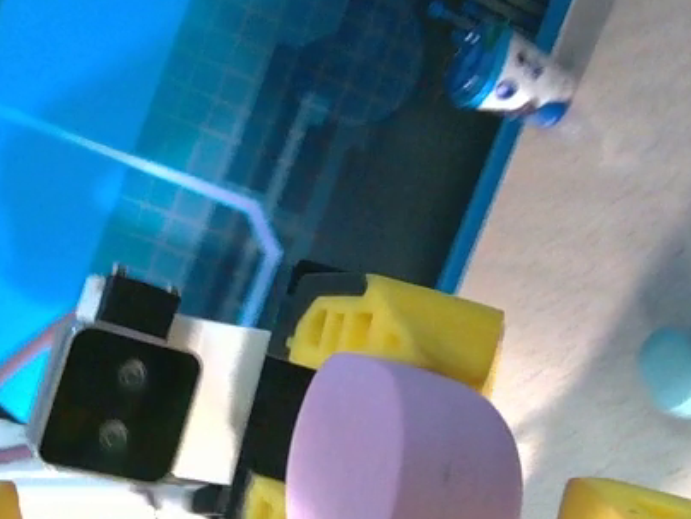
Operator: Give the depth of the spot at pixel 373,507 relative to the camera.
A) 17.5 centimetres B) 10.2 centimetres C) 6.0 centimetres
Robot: B) 10.2 centimetres
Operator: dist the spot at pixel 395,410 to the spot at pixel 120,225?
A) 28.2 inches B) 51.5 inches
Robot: A) 28.2 inches
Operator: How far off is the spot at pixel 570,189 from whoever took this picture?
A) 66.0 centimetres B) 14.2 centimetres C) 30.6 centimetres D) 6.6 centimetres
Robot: A) 66.0 centimetres
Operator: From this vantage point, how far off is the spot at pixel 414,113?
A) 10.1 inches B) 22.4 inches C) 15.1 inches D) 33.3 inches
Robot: D) 33.3 inches
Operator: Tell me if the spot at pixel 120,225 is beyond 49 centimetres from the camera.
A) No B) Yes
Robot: B) Yes
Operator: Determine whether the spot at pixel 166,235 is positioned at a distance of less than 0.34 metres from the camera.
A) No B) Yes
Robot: A) No
